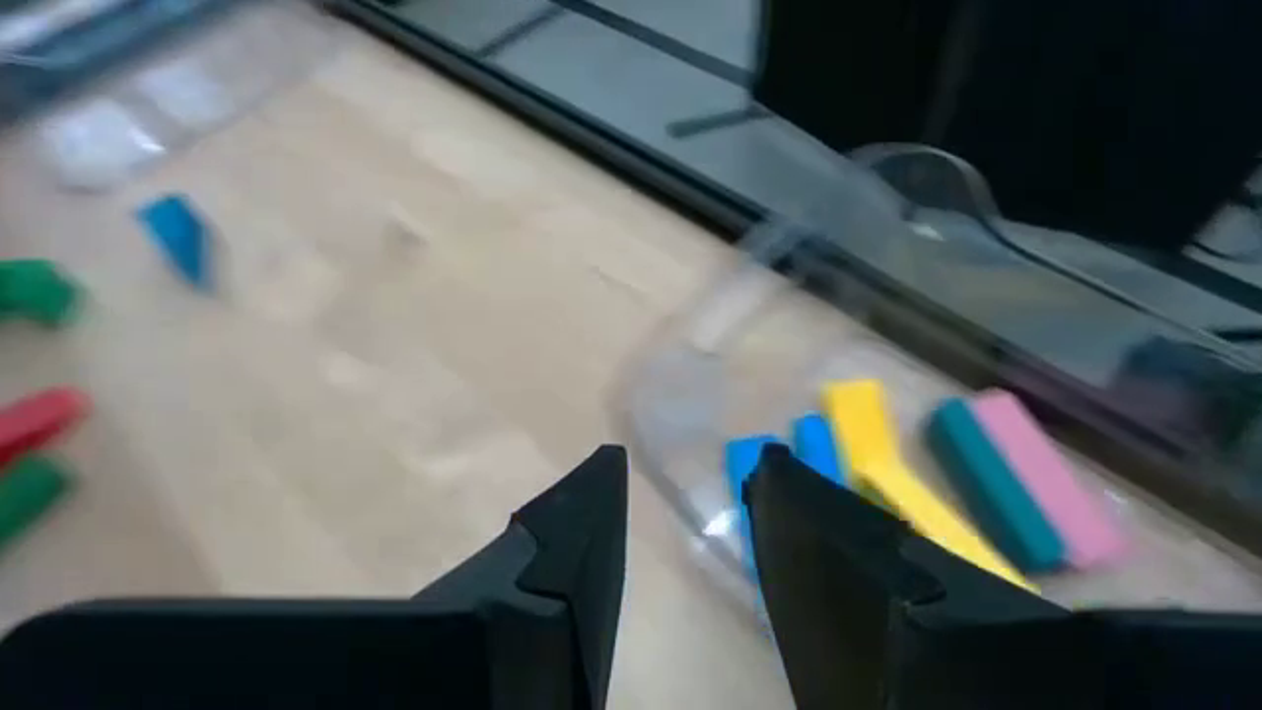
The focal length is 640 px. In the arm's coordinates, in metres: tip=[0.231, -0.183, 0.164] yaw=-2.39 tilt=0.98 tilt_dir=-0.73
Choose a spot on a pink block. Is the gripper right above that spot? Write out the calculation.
Pink block: pixel (1075, 513)
Where the gripper would land: (723, 659)
Offset right in the image ≈ 0.142 m
Offset up in the image ≈ 0.047 m
Image right, in the arm's axes = (cos(yaw), sin(yaw)) = (cos(-2.39), sin(-2.39)) = (-0.731, -0.683)
Image up, in the arm's axes = (-sin(yaw), cos(yaw)) = (0.683, -0.731)
Move = offset right · image right + offset up · image up = 0.142 · (-0.731, -0.683) + 0.047 · (0.683, -0.731) = (-0.072, -0.131) m
Goal = tip + move = (0.231, -0.183) + (-0.072, -0.131) = (0.159, -0.314) m
Length of the move = √((-0.072)² + (-0.131)²) = 0.149 m
Lined up (within 0.02 m)? 0.149 ≥ 0.02, so no
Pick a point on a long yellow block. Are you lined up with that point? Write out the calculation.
Long yellow block: pixel (856, 413)
Where the gripper would land: (723, 659)
Offset right in the image ≈ 0.066 m
Offset up in the image ≈ 0.093 m
Image right, in the arm's axes = (cos(yaw), sin(yaw)) = (cos(-2.39), sin(-2.39)) = (-0.731, -0.683)
Image up, in the arm's axes = (-sin(yaw), cos(yaw)) = (0.683, -0.731)
Move = offset right · image right + offset up · image up = 0.066 · (-0.731, -0.683) + 0.093 · (0.683, -0.731) = (0.015, -0.113) m
Goal = tip + move = (0.231, -0.183) + (0.015, -0.113) = (0.246, -0.296) m
Length of the move = √(0.015² + (-0.113)²) = 0.114 m
Lined up (within 0.02 m)? 0.114 ≥ 0.02, so no
